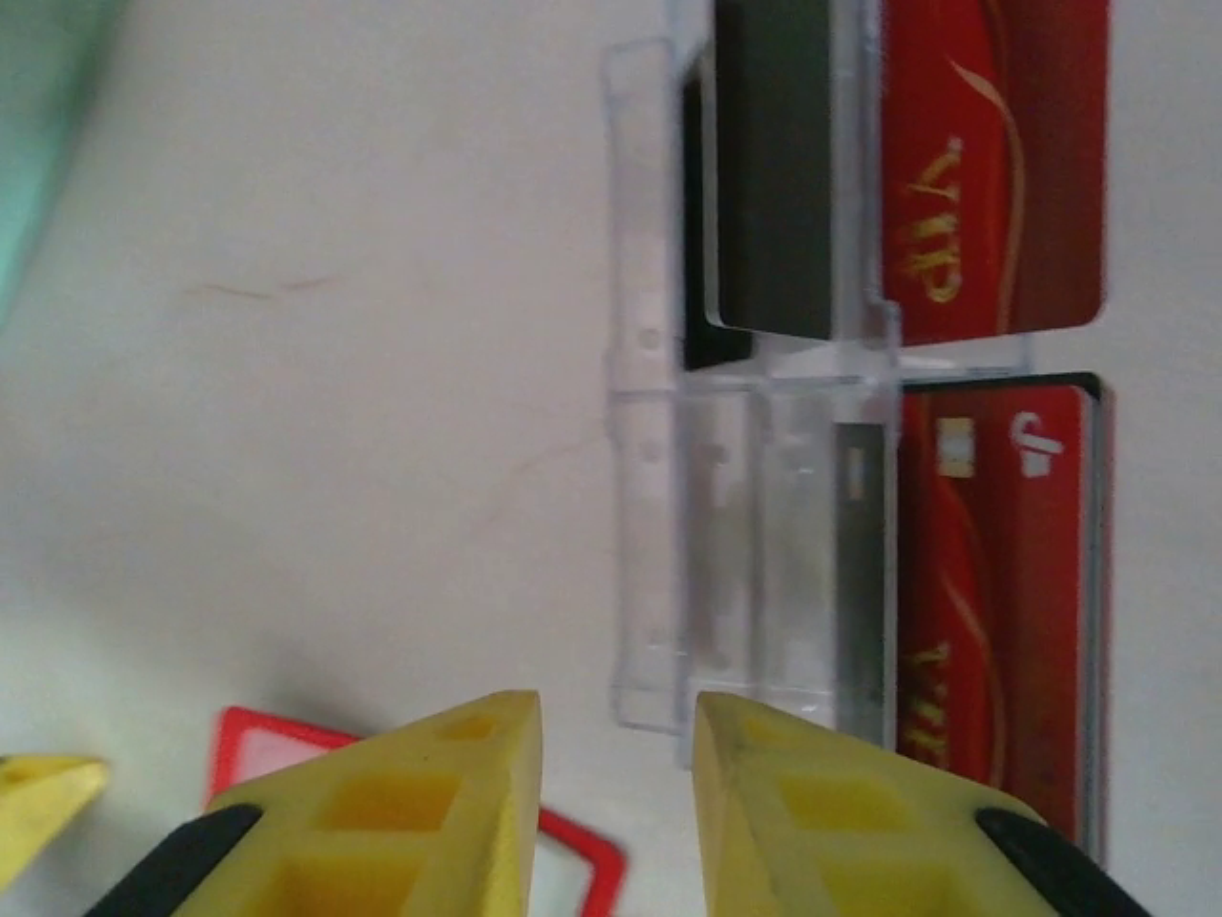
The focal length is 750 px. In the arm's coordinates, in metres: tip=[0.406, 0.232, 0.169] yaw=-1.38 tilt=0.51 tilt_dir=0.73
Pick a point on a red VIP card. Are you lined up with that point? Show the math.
Red VIP card: pixel (993, 172)
Spot straight below the gripper: (748, 550)
Offset right in the picture ≈ 0.052 m
Offset up in the picture ≈ 0.082 m
Picture right, in the arm's axes = (cos(yaw), sin(yaw)) = (cos(-1.38), sin(-1.38)) = (0.190, -0.982)
Picture up, in the arm's axes = (-sin(yaw), cos(yaw)) = (0.982, 0.190)
Move = offset right × picture right + offset up × picture up = 0.052 × (0.190, -0.982) + 0.082 × (0.982, 0.190) = (0.090, -0.035) m
Goal = tip + move = (0.406, 0.232) + (0.090, -0.035) = (0.496, 0.197) m
Length of the move = √(0.090² + (-0.035)²) = 0.097 m
Lined up (within 0.02 m)? 0.097 ≥ 0.02, so no
